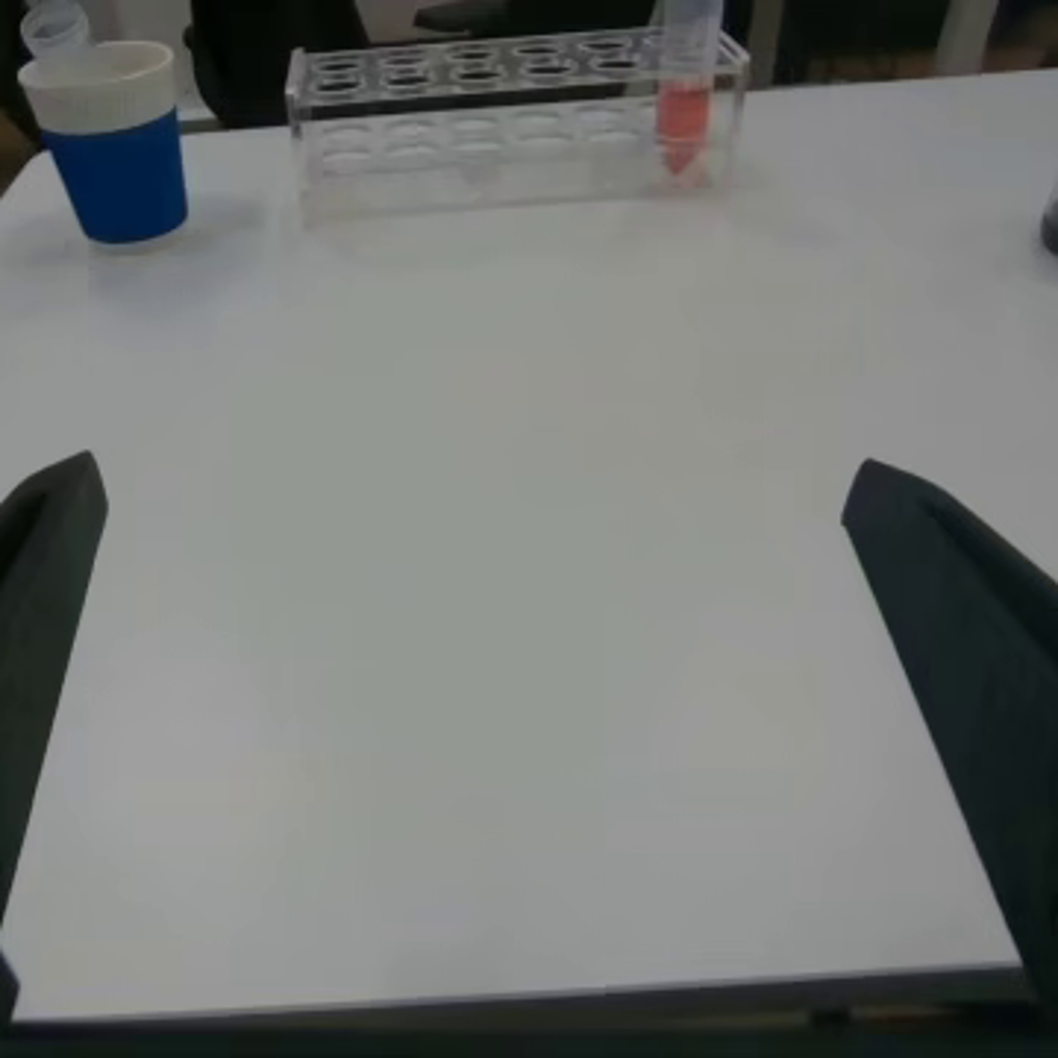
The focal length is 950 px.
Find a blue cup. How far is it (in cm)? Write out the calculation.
Position in the image: (101, 89)
Opposite edges: (53, 159), (176, 130)
Apparent size = √((176 - 53)² + (159 - 130)²) = 126 px
Actual size ≈ 6.3 cm
Distance from the camera = focal length × actual size / apparent size = 950 × 6.3 / 126 = 47.5 cm
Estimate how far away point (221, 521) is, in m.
0.344
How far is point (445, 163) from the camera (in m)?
0.519
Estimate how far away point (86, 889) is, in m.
0.242
